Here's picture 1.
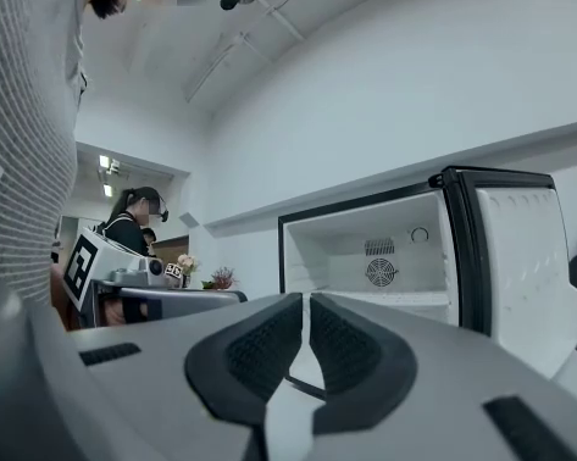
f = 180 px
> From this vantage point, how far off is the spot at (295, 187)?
approximately 1.2 m
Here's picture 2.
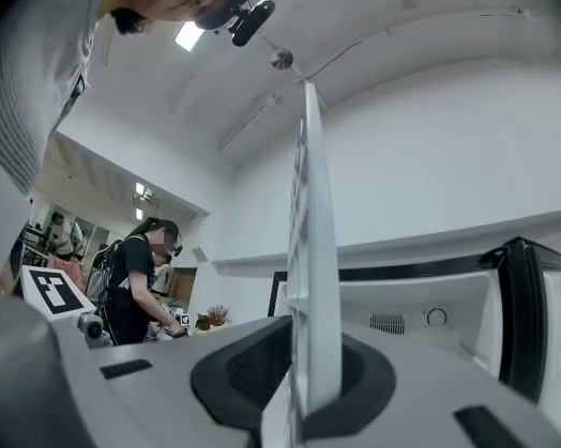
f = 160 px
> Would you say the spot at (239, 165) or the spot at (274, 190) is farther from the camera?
the spot at (239, 165)
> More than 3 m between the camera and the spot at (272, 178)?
no
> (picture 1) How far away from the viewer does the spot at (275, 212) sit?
approximately 1.5 m
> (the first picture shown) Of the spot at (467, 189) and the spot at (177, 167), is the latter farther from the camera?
yes
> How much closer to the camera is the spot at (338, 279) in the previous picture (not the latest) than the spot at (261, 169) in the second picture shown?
1.5 m
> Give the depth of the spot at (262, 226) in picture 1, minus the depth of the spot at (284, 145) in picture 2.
-0.3 m
